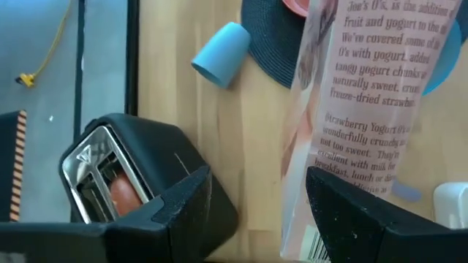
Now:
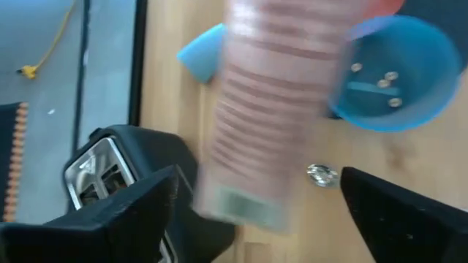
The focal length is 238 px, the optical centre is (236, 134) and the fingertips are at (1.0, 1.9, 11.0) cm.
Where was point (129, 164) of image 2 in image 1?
[127, 153]
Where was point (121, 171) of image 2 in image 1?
[119, 160]
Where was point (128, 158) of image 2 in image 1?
[125, 147]
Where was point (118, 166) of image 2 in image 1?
[115, 155]
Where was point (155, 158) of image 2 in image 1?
[153, 146]
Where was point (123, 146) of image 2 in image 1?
[119, 135]
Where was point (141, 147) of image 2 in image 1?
[138, 136]
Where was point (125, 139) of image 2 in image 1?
[121, 128]
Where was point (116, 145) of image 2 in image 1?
[113, 133]
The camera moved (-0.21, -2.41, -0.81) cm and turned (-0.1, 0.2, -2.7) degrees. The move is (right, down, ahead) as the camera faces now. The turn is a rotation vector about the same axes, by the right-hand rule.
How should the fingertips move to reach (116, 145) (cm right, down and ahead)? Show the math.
Same point in image 1: (113, 133)
Lens distortion: small
Without the rotation = (113, 133) rotated by (0.1, -0.2, 2.7) degrees = (112, 127)
Disparity in y = 127 - 145 = -18 px
Pixels from centre = 127 - 134 = -7 px
Depth = (focal length × move down - pixels from centre × move ahead) / disparity = (238 × (-2.41) - (-7) × (-0.81)) / (-18) = (-573.58 - 5.67) / (-18) = -579.25 / (-18) = 32.2 cm
Right of the camera ≈ -16.4 cm
Down from the camera ≈ 1.5 cm
Offset = (right, down, depth) - fingertips = (-16.4, 1.5, 32.2) - (1.0, 1.9, 11.0) = (-17.4, -0.4, 21.2) cm
Between the fingers? no
